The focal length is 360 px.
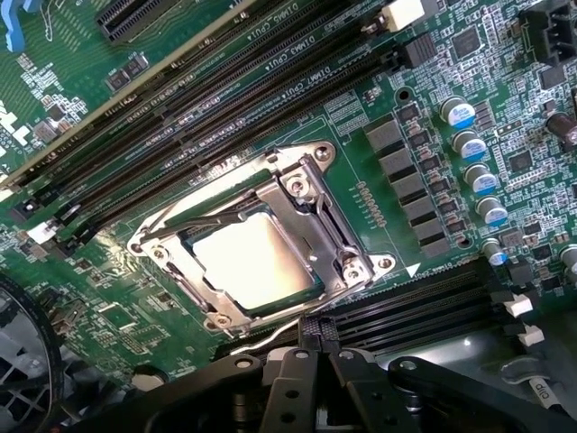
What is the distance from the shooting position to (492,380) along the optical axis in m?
0.16

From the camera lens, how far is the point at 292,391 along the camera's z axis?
8.5 centimetres

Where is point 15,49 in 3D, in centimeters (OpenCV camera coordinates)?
(-7.8, -4.9, 10.1)

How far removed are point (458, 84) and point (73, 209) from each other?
5.91 inches

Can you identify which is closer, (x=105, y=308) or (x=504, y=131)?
(x=504, y=131)

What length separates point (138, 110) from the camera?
0.404 feet

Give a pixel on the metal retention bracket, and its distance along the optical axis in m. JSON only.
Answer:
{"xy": [311, 193], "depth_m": 0.132}

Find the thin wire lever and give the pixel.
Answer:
(276, 332)

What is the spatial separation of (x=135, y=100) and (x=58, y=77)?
0.03 m

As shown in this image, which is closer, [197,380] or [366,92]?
[197,380]

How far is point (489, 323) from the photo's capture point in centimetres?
15.7

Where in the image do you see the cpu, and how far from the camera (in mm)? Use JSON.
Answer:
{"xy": [253, 262], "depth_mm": 147}

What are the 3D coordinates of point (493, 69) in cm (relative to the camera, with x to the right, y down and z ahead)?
(6.3, -4.6, 10.7)

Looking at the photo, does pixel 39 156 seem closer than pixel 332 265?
Yes

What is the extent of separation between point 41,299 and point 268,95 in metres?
0.16

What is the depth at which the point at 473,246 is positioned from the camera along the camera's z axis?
0.14m

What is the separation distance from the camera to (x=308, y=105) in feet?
0.38

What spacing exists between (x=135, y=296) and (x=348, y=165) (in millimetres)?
125

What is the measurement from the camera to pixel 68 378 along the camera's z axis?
0.25m

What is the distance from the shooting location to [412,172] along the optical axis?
12.2 cm
